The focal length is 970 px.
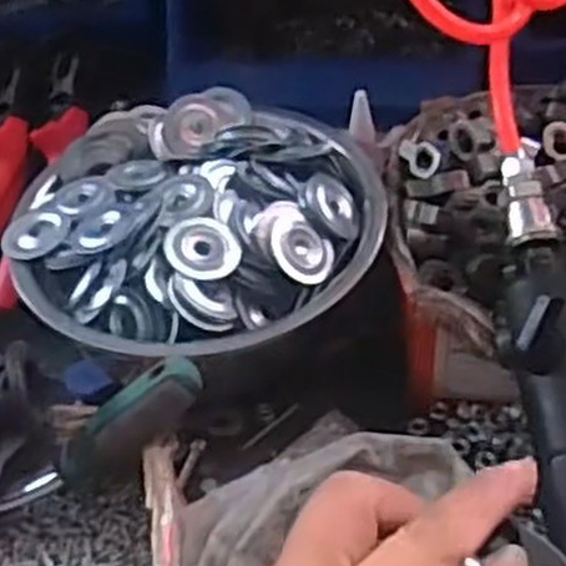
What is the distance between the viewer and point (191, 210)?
0.463 meters

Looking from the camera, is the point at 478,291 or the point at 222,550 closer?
the point at 222,550

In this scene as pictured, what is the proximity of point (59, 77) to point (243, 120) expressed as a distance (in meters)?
0.133

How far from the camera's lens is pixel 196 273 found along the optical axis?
0.442m

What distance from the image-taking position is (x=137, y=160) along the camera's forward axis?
1.695ft

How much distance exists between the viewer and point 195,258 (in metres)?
0.446

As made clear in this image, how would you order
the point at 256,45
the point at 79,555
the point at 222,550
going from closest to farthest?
the point at 222,550 → the point at 79,555 → the point at 256,45

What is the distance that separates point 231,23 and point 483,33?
0.851ft

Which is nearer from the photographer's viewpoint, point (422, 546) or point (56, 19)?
point (422, 546)

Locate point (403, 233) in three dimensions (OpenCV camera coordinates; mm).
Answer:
(56, -23, 460)

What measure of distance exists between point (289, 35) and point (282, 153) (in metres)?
0.193

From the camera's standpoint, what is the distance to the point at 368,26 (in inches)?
26.53

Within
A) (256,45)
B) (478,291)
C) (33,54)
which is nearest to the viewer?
(478,291)

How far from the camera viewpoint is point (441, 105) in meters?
0.534

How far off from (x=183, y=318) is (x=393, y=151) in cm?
15.1

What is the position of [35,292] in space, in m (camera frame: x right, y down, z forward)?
(-0.118, 0.004, 0.454)

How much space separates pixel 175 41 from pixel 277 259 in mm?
238

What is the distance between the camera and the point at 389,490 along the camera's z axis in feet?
0.972

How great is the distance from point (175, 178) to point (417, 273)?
0.130 m

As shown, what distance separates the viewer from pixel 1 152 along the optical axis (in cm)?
58.0

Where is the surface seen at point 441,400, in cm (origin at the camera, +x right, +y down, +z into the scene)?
(7.7, 5.7, 47.6)

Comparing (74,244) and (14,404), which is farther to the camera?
(74,244)

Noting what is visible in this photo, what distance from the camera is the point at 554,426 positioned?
38.6cm
